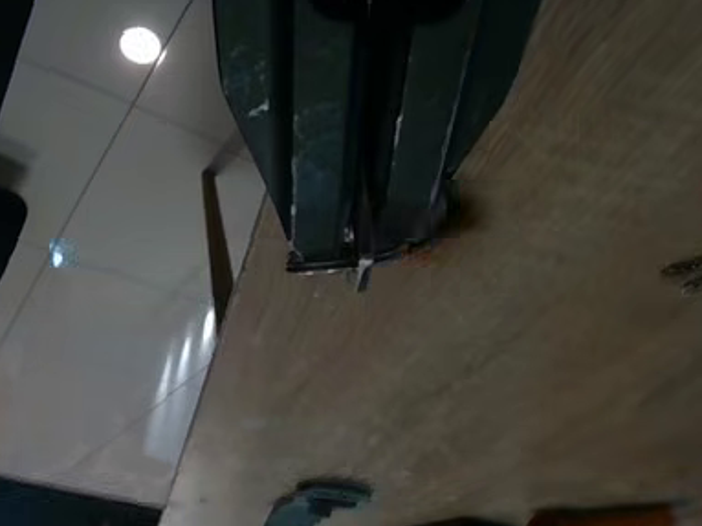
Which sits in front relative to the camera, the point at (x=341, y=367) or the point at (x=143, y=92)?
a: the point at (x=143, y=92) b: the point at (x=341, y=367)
b

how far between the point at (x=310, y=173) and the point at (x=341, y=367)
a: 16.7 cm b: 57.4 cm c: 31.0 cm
c

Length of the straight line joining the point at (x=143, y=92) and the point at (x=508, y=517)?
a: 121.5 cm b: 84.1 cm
b

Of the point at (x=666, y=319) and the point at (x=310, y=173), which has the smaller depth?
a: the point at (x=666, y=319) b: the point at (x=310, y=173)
b

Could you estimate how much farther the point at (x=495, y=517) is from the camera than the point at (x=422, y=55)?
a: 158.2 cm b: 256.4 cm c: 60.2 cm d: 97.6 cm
c

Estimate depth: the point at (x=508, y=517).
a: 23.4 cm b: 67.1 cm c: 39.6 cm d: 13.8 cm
b

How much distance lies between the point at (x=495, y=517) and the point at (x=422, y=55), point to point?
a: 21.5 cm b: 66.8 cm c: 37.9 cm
b

